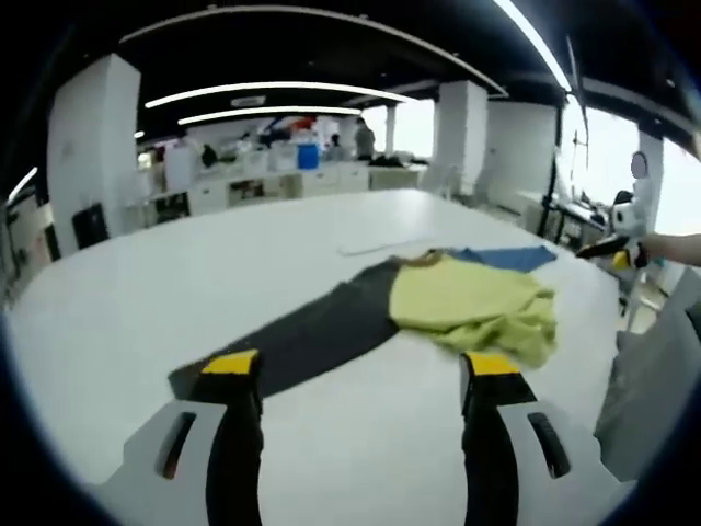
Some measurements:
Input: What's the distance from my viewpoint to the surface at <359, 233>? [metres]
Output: 0.642 metres
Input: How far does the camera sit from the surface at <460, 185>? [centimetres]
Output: 376.2 centimetres
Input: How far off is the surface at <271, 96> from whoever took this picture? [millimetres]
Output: 4629 millimetres
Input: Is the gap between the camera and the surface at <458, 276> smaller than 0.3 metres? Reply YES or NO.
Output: NO
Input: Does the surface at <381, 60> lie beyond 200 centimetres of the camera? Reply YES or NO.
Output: YES
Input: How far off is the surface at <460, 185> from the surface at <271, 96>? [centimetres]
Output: 504.0 centimetres
